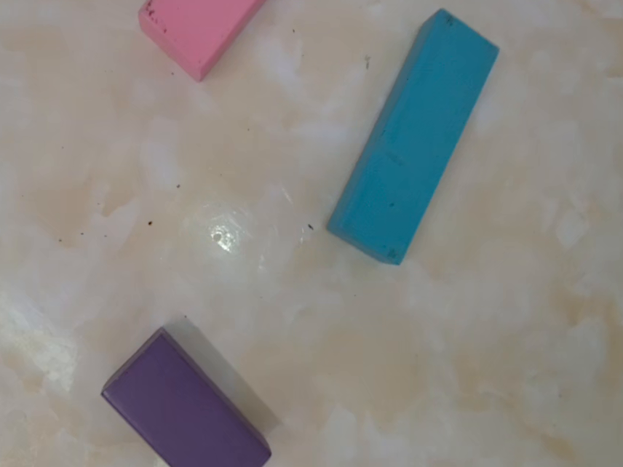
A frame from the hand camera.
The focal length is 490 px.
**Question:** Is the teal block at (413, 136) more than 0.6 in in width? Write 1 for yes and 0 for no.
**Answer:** 1

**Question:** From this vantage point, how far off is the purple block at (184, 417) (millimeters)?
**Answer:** About 179 mm.

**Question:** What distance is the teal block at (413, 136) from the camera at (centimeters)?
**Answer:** Its depth is about 19.1 cm.

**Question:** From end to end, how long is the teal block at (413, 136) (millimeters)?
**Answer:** I make the teal block at (413, 136) about 94 mm.

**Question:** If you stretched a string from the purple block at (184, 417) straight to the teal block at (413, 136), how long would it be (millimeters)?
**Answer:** Best guess: 133 mm.

